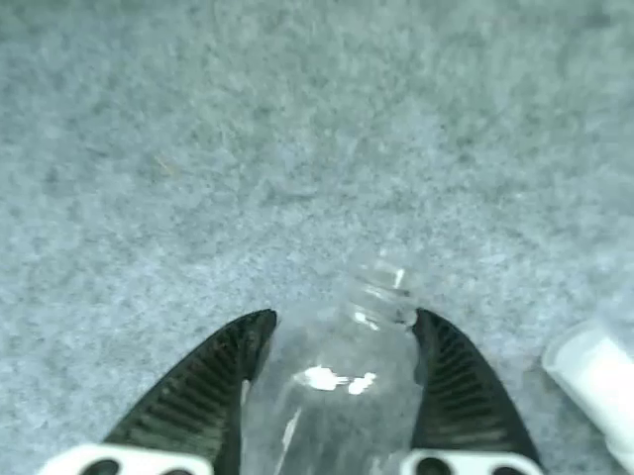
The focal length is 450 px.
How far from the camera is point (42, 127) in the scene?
0.136 metres

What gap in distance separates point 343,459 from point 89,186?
111mm

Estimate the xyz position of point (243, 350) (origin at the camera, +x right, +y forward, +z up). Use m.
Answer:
(-0.020, 0.103, -0.026)

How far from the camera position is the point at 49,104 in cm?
13.4

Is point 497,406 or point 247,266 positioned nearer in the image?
point 497,406

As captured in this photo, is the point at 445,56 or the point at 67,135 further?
the point at 67,135

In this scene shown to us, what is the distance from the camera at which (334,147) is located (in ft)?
0.385

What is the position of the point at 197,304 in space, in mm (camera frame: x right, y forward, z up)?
(-39, 134, -20)

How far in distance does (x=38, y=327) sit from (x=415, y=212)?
5.05 inches

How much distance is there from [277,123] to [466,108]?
48 mm

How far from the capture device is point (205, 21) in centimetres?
12.0

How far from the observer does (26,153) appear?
5.47 inches

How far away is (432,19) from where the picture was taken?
10.7 centimetres

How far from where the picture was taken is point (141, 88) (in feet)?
0.416

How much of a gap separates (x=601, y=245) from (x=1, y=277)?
179mm

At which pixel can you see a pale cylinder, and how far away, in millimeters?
(594,374), 98 millimeters

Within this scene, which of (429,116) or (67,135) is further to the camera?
(67,135)

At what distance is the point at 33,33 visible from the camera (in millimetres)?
132
